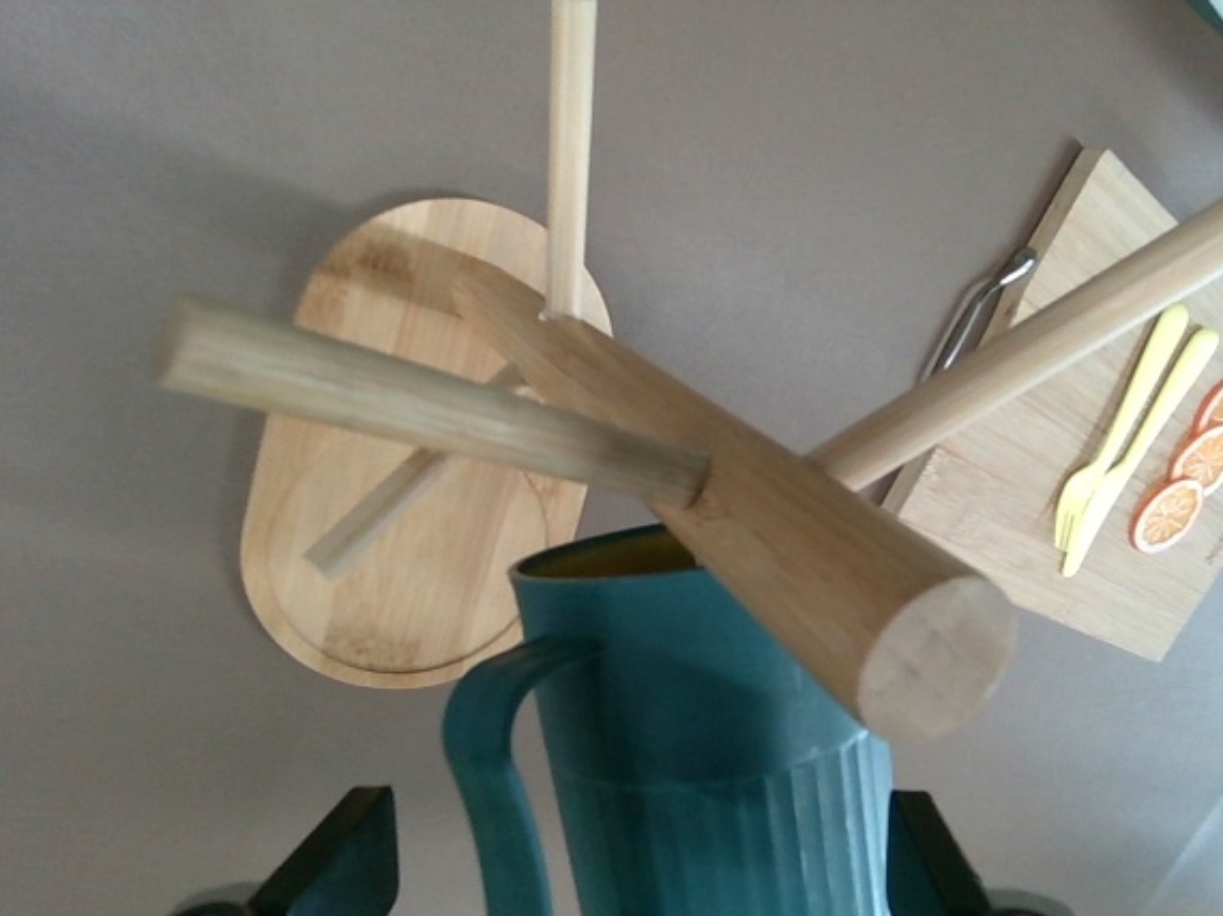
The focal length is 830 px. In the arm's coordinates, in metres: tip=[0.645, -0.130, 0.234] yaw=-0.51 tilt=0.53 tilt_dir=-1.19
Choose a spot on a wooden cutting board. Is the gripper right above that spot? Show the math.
Wooden cutting board: pixel (979, 494)
Where the gripper would land: (641, 838)
Gap right in the picture ≈ 0.297 m
Gap up in the picture ≈ -0.057 m, after correcting for the viewing angle (in raw pixels, the point is above the landing spot)
Picture right, in the arm's axes = (cos(yaw), sin(yaw)) = (cos(-0.51), sin(-0.51)) = (0.873, -0.488)
Picture up, in the arm's axes = (-sin(yaw), cos(yaw)) = (0.488, 0.873)
Move = gap right * picture right + gap up * picture up = 0.297 * (0.873, -0.488) + (-0.057) * (0.488, 0.873) = (0.231, -0.195) m
Target = tip + move = (0.645, -0.130) + (0.231, -0.195) = (0.876, -0.325) m
Distance to move = sqrt(0.231^2 + (-0.195)^2) = 0.302 m
Lined up (within 0.02 m)? 0.302 >= 0.02, so no
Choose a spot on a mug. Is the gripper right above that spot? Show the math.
Mug: pixel (721, 792)
Where the gripper would land: (641, 838)
Gap right in the picture ≈ 0.012 m
Gap up in the picture ≈ 0.017 m
Picture right, in the arm's axes = (cos(yaw), sin(yaw)) = (cos(-0.51), sin(-0.51)) = (0.873, -0.488)
Picture up, in the arm's axes = (-sin(yaw), cos(yaw)) = (0.488, 0.873)
Move = gap right * picture right + gap up * picture up = 0.012 * (0.873, -0.488) + 0.017 * (0.488, 0.873) = (0.019, 0.009) m
Target = tip + move = (0.645, -0.130) + (0.019, 0.009) = (0.664, -0.121) m
Distance to move = sqrt(0.019^2 + 0.009^2) = 0.021 m
Lined up (within 0.02 m)? 0.021 >= 0.02, so no
